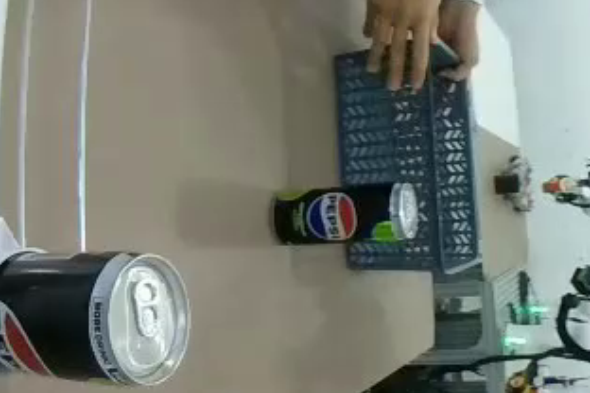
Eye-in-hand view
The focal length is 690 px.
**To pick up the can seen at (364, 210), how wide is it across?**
Width-wise, the can seen at (364, 210) comes in at 2.0 inches.

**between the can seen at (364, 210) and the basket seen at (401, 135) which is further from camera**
Checking the can seen at (364, 210) against the basket seen at (401, 135), the farther from the camera turns out to be the basket.

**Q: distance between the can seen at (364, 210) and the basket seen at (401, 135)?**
In the real scene, the can seen at (364, 210) and the basket seen at (401, 135) are separated by 8.1 inches, point to point.

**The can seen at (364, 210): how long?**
The overall length of the can seen at (364, 210) works out to 5.8 inches.

